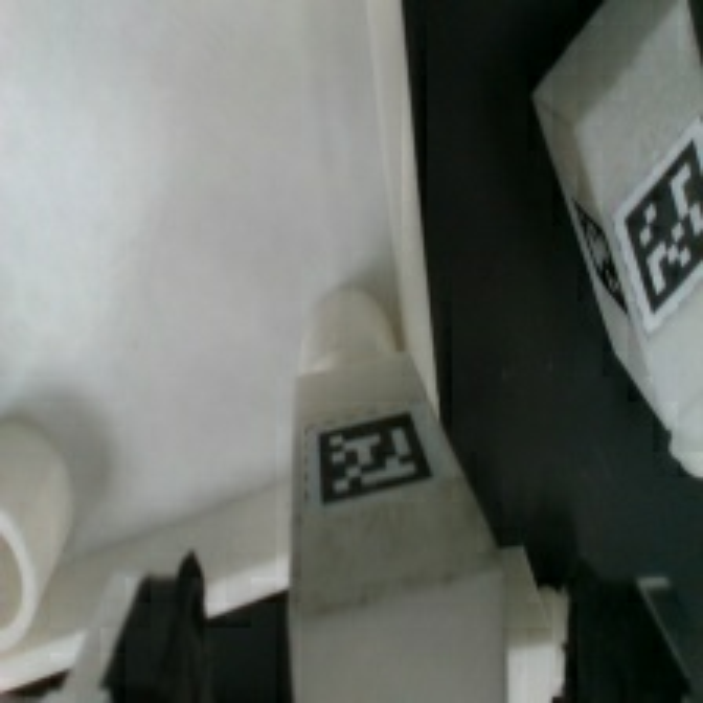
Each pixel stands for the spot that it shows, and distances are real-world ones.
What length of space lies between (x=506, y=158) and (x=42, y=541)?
0.16 meters

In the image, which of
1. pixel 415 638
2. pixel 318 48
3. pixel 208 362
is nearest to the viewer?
pixel 415 638

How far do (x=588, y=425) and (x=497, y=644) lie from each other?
0.417 feet

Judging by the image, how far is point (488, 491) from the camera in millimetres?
185

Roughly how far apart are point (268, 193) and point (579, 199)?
0.09 m

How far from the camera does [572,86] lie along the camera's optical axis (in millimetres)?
136

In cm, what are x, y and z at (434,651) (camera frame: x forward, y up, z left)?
(7.0, -2.4, -1.1)

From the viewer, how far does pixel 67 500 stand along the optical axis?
0.552 ft

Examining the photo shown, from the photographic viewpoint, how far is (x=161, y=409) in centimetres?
16.9

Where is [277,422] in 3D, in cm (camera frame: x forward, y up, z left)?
(17.1, -1.5, 2.7)

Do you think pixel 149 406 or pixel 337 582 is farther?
pixel 149 406

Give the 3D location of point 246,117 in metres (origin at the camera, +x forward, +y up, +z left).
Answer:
(0.148, 0.038, 0.033)

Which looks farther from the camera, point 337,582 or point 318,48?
point 318,48

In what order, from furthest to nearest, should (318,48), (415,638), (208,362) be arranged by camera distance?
(208,362) → (318,48) → (415,638)

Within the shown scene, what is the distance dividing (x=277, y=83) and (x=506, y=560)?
0.13 metres

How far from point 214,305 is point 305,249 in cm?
3.2

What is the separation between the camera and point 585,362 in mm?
174

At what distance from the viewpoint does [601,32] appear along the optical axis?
0.14 m

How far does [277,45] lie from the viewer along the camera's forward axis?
144mm

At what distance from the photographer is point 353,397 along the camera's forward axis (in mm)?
118

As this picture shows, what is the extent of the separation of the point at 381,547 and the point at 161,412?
116mm

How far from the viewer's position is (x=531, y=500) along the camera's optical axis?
187 mm
